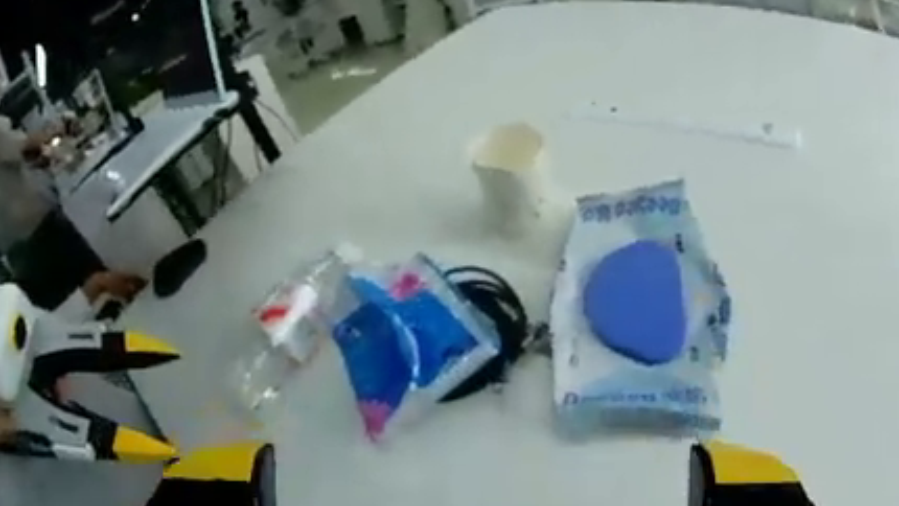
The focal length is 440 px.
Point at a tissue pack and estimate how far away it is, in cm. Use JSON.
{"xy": [649, 383], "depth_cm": 25.6}
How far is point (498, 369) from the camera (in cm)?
29.0
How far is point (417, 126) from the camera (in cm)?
63.4
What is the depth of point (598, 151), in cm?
47.0
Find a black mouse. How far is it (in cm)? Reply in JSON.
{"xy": [176, 264], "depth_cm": 51.1}
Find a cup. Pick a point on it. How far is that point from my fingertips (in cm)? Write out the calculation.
Where the fingertips would meet: at (510, 428), depth ≈ 12.8 cm
Cup: at (511, 164), depth ≈ 35.4 cm
Ahead = object depth - fingertip depth = 35.4 - 12.8 = 22.6 cm
Right of the fingertips ≈ 1.9 cm
Down from the fingertips ≈ -12.4 cm
Distance = sqrt(ahead^2 + right^2 + down^2) = sqrt(22.6^2 + 1.9^2 + (-12.4)^2) = 25.8 cm
